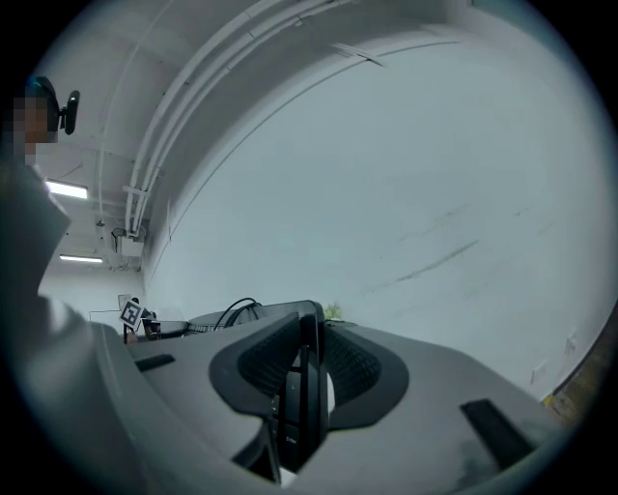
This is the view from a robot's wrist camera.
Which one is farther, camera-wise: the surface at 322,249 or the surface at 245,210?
the surface at 245,210
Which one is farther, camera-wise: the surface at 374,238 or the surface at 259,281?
the surface at 259,281
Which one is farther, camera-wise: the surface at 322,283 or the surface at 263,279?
the surface at 263,279
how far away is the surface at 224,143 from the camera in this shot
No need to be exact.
110 centimetres
